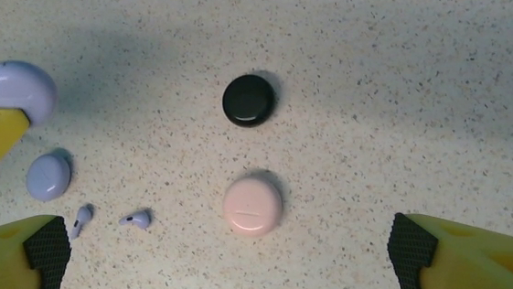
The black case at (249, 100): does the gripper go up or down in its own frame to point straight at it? down
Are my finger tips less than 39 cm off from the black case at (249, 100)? yes
